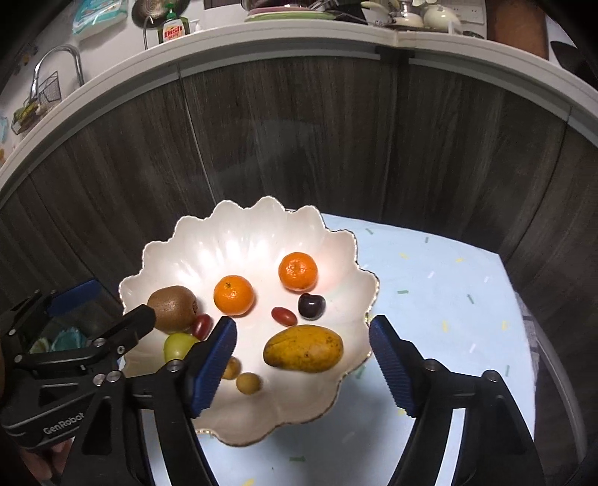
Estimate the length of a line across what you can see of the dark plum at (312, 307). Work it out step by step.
Actual size ≈ 2.9 cm
Endpoints: (298, 305), (325, 309)
Size in the image = √((325 - 298)² + (309 - 305)²) = 27 px
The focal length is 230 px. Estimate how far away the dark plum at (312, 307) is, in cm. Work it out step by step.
Depth = focal length × actual size / size in the image = 230 × 2.9 / 27 = 24.7 cm
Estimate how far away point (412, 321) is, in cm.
24.3
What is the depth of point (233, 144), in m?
0.385
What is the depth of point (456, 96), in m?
0.267
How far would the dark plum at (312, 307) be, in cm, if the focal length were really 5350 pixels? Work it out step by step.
Depth = focal length × actual size / size in the image = 5350 × 2.9 / 27 = 574.6 cm
